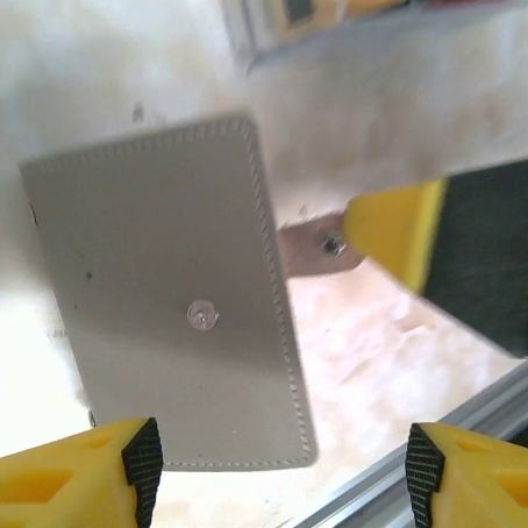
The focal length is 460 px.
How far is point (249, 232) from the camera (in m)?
0.125
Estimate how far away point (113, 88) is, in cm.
16.3
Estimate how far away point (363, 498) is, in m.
0.250
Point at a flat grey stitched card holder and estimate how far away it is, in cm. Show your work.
Position in the image: (166, 306)
Opposite edges: (134, 135), (202, 470)
Size in pixels = sqrt((202 - 134)**2 + (470 - 135)**2) = 342 px
Real size ~ 10.9 cm
Distance = focal length * real size / size in pixels = 460 * 10.9 / 342 = 14.7 cm
